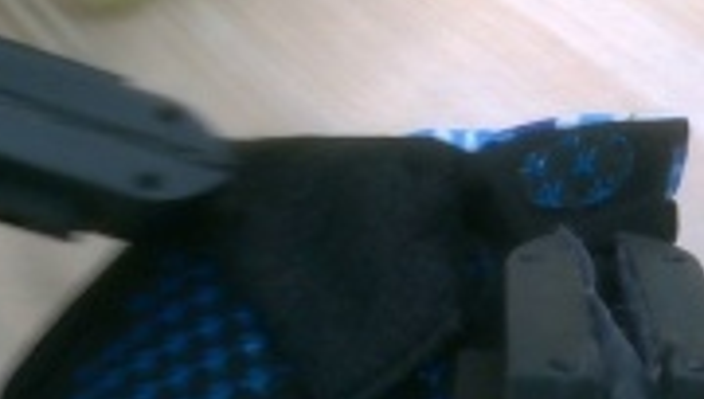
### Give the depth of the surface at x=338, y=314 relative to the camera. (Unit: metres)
around 0.114 metres

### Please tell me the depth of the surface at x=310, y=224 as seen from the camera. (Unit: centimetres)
around 12.5 centimetres

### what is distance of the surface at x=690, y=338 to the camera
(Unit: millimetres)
around 73 millimetres

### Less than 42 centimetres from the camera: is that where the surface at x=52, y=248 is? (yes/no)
yes

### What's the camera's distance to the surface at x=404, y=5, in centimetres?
around 19.8 centimetres

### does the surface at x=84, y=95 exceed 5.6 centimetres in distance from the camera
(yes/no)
yes

